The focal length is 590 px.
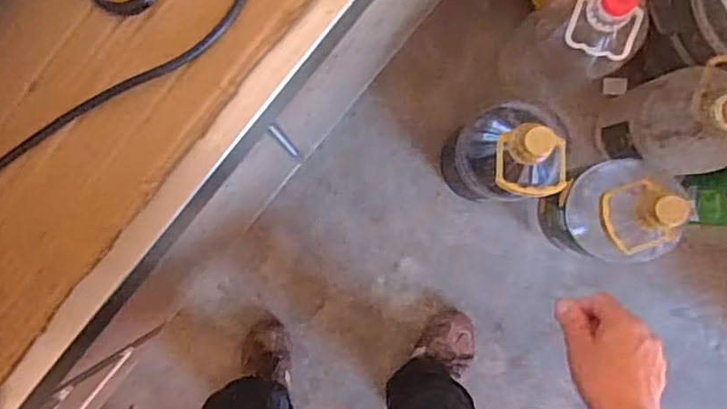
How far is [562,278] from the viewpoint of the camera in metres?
1.157

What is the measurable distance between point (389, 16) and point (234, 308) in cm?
63.7

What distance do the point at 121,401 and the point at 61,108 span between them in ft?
2.772

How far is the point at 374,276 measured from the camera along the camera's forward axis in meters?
1.139

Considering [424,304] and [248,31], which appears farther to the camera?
[424,304]

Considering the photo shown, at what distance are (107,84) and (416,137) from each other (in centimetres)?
82.0

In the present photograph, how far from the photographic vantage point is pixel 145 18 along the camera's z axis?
1.254 ft

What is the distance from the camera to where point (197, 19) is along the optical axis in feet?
1.258

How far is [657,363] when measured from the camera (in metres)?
0.496

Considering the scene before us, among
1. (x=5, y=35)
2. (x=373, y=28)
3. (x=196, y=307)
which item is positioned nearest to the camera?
(x=5, y=35)

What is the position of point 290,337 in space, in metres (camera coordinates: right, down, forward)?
(-0.144, 0.255, 1.120)

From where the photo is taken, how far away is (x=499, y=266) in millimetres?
1169

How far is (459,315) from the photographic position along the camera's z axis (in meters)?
1.117

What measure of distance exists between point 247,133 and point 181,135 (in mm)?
46

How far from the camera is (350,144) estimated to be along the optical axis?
1137 mm

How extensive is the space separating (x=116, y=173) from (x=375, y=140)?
2.606 feet

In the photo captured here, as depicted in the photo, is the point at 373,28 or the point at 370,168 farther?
the point at 370,168

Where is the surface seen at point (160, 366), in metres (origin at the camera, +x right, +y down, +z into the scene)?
(-0.394, 0.314, 1.087)

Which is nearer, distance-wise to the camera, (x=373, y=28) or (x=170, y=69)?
(x=170, y=69)

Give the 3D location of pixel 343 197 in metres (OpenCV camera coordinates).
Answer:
(-0.044, -0.013, 1.134)

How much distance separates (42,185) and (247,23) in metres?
0.180

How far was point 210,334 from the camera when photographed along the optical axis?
1.115 metres

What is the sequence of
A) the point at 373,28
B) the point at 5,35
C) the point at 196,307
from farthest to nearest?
1. the point at 196,307
2. the point at 373,28
3. the point at 5,35
